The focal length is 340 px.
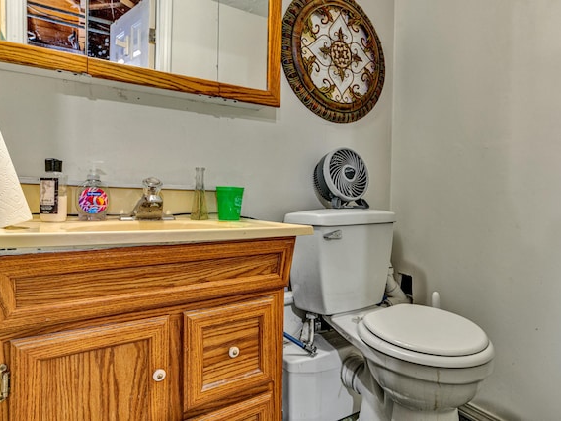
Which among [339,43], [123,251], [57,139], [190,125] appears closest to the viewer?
[123,251]

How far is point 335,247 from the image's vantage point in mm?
1236

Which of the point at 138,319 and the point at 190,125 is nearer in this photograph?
the point at 138,319

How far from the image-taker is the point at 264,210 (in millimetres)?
1381

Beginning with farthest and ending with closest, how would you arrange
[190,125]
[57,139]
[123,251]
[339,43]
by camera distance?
[339,43] → [190,125] → [57,139] → [123,251]

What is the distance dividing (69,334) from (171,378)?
222mm

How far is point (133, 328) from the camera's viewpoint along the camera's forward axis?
0.69 metres

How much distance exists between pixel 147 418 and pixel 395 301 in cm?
110

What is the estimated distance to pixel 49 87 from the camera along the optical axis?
103cm

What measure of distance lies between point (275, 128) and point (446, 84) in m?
0.79

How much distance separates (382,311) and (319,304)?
0.22 m

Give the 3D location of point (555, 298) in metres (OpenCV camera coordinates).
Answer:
(0.94, 0.30, 1.14)

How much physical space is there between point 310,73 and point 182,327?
3.81 ft

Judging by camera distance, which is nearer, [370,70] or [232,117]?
[232,117]

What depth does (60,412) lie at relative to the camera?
2.07ft

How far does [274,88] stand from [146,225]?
2.33 feet

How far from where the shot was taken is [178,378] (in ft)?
2.43

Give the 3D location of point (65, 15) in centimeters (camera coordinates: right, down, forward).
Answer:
(-63, -57, 102)

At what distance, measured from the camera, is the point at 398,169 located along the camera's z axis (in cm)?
172

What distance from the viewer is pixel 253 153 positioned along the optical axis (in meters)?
1.35

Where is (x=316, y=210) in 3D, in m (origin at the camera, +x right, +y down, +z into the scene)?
(0.14, 0.00, 1.35)

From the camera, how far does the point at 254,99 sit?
127cm

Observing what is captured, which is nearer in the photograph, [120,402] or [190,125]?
[120,402]
